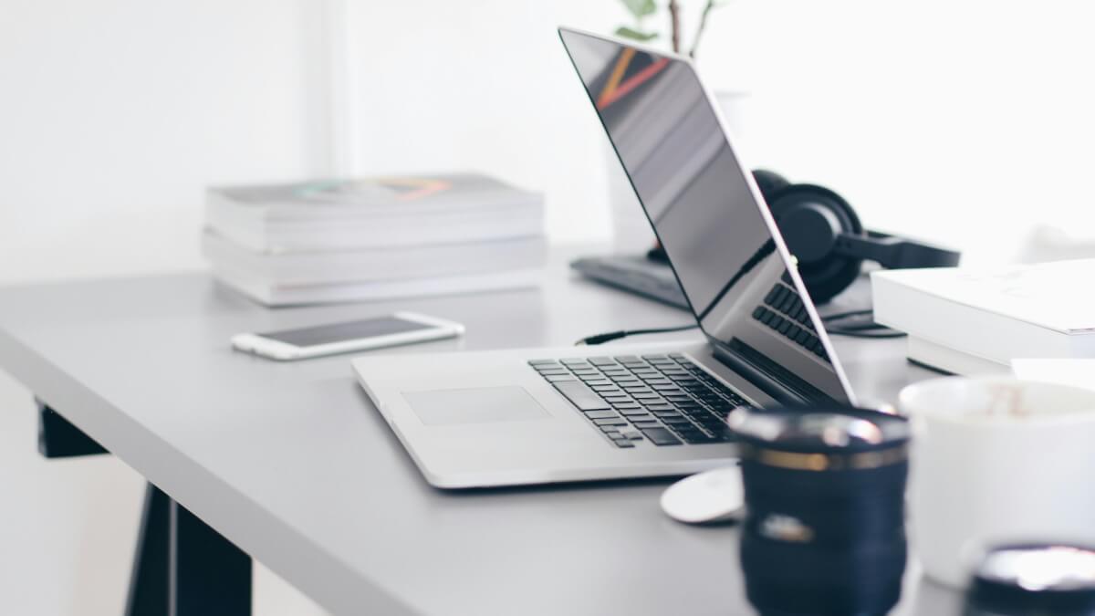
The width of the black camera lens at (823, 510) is eighty-four millimetres.
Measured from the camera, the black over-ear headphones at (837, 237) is one thousand four hundred twenty-nine millimetres away.
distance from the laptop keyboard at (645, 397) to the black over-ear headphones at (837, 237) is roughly three hundred sixteen millimetres
